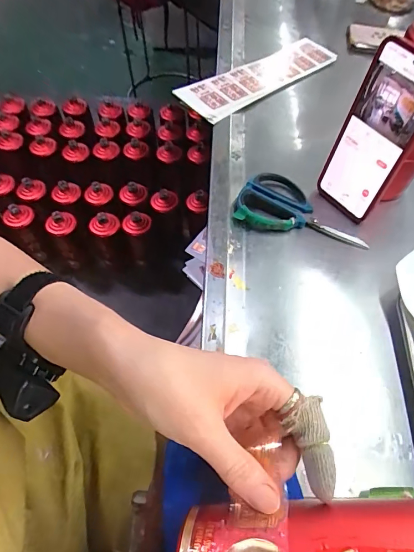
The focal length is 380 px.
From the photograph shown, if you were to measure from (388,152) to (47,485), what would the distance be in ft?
1.603

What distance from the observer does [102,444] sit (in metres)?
0.384

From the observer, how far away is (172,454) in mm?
272

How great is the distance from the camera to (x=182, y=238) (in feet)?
4.378

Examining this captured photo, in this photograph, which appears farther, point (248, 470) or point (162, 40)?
point (162, 40)

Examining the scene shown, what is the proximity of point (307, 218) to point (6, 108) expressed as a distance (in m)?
1.236

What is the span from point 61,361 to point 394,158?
39.4cm

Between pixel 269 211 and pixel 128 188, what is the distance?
74.3 cm

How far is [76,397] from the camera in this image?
0.451m

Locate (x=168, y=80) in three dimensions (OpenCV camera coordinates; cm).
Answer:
(-16.3, -84.2, 192.1)

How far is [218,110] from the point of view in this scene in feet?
1.949

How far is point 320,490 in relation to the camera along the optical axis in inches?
7.72

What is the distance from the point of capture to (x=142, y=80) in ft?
6.447

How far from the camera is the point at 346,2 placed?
3.043 feet

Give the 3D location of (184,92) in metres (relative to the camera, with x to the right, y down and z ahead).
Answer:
(-0.028, -0.249, 0.601)

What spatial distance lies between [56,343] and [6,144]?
1.210 metres

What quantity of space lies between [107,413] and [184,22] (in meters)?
1.826

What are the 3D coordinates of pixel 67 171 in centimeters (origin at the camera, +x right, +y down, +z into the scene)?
(-44.6, -31.5, 135.5)

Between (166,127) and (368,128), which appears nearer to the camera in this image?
(368,128)

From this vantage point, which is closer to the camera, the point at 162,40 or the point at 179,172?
the point at 179,172

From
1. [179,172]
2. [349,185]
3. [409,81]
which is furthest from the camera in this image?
[179,172]

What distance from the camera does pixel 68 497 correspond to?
325 millimetres

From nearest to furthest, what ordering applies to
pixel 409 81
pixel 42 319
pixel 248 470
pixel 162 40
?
pixel 248 470, pixel 42 319, pixel 409 81, pixel 162 40
